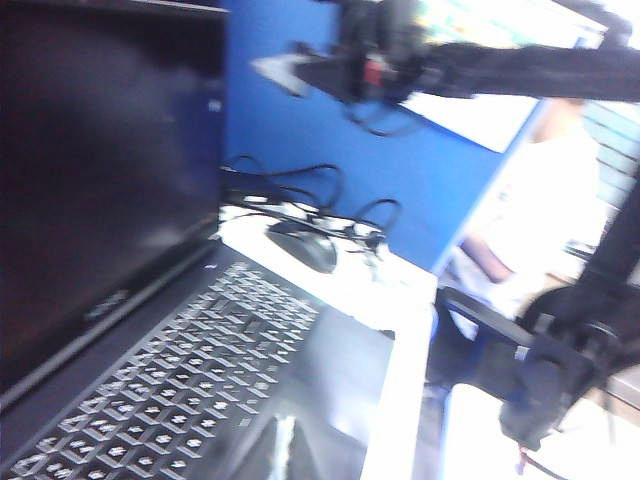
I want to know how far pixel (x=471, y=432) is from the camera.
544 mm
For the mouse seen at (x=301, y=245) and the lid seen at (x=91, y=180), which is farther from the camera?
the mouse
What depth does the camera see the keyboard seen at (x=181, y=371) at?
349 mm
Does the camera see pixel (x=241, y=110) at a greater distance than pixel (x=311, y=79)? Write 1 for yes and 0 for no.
1
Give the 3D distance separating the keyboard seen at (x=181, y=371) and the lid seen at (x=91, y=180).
154 mm
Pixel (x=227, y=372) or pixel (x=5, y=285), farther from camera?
pixel (x=227, y=372)
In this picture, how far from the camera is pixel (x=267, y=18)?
751 mm
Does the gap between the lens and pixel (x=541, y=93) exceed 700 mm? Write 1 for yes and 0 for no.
0
